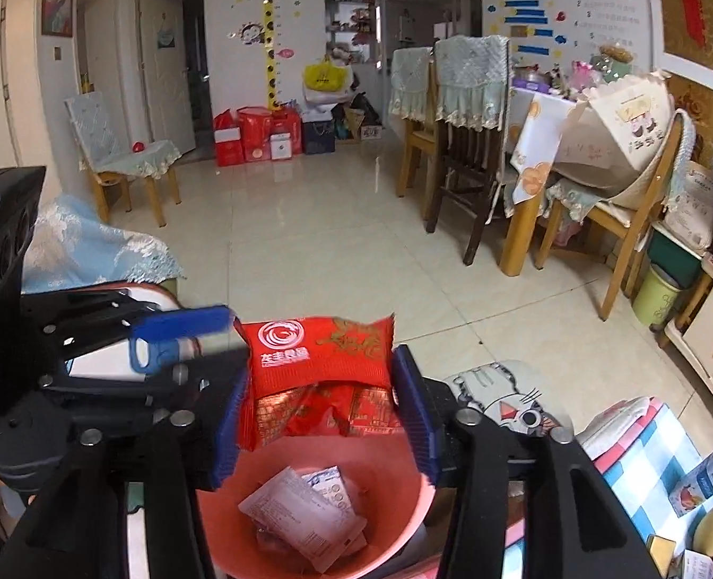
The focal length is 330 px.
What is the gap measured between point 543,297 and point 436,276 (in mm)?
478

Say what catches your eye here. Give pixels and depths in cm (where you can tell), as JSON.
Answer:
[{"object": "red snack wrapper", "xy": [321, 356], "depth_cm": 10.3}, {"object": "milk carton", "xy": [703, 483]}]

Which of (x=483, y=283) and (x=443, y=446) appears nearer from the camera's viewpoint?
(x=443, y=446)

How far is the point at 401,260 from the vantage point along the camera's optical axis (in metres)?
1.39

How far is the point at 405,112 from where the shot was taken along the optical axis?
1.48m

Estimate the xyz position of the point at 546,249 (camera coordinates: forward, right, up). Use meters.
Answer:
(1.316, 0.884, 0.172)

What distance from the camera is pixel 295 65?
2430mm

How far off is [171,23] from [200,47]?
524 mm

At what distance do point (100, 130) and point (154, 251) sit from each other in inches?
61.67

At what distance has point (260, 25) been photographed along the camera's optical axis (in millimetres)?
2093

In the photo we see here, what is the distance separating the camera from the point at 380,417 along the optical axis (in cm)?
10.3

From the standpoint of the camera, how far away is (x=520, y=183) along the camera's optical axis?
41.47 inches

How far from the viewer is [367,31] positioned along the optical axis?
9.883 ft

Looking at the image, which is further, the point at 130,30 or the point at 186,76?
the point at 186,76

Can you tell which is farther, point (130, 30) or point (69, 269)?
point (130, 30)

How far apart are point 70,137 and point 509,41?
2258mm

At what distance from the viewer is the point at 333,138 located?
2.76 meters

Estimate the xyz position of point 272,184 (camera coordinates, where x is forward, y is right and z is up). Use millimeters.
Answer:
(2121, -574, 731)
